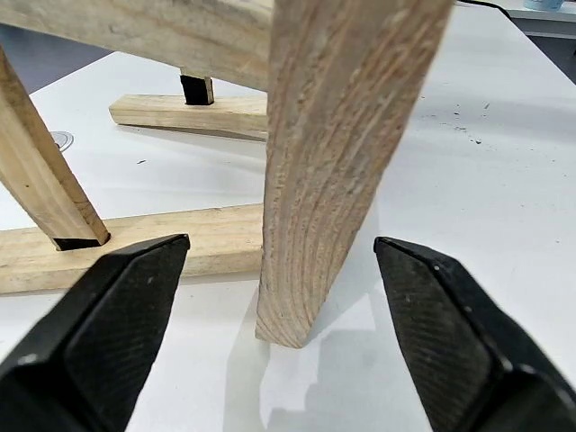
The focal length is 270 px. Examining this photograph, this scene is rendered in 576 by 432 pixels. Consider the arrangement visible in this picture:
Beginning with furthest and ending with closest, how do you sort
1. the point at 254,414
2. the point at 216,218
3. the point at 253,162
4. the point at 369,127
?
the point at 253,162
the point at 216,218
the point at 254,414
the point at 369,127

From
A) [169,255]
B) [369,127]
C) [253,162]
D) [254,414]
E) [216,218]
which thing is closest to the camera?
[369,127]

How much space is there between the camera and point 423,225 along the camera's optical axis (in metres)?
0.192

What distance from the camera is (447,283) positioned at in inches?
2.43

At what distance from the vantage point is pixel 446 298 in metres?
0.060

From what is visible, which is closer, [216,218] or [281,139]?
[281,139]

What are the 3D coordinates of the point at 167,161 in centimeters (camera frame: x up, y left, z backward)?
(6.3, 11.1, -25.3)

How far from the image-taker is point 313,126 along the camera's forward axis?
0.213ft

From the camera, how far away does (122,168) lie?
0.248 meters

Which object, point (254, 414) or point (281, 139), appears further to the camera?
point (254, 414)

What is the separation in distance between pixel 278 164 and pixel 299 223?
2.1 centimetres

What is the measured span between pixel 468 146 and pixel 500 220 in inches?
3.74

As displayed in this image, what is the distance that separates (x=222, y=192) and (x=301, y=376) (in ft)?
0.487

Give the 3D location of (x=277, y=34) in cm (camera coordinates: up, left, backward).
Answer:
(3.5, 0.2, -5.0)

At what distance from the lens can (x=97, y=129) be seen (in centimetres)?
29.8

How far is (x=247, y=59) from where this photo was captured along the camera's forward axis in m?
0.092

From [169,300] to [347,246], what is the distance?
0.060 m

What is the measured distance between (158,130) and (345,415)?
0.996 feet

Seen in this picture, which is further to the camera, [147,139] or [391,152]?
[147,139]

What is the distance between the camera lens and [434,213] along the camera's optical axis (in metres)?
0.199

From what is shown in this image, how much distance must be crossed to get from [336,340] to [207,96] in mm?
246

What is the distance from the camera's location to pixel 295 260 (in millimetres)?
96

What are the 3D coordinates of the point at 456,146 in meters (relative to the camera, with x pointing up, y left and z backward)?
(0.078, -0.158, -0.255)
